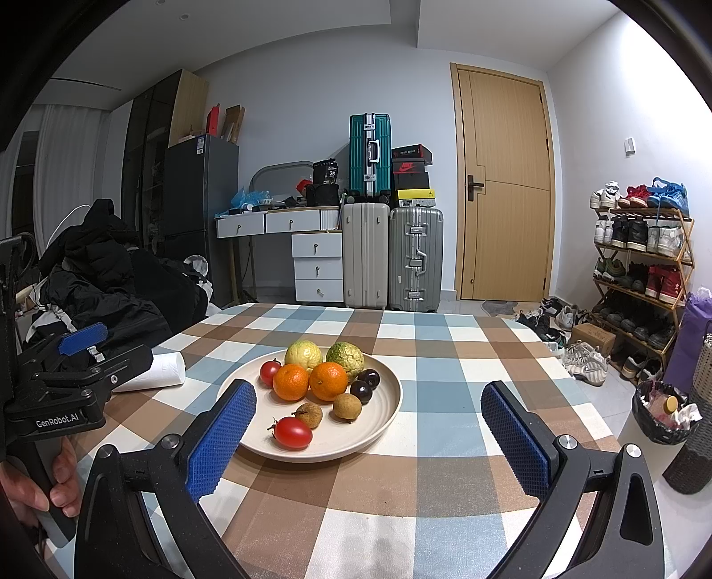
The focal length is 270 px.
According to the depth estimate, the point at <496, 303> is 2.4 m from the camera.
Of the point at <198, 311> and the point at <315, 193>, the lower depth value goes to the point at <198, 311>.
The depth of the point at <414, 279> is 2.0 m.
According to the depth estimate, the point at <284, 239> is 2.4 m from the camera.
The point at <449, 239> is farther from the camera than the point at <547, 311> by 0.5 m.
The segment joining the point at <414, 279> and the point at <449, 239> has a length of 0.7 m.
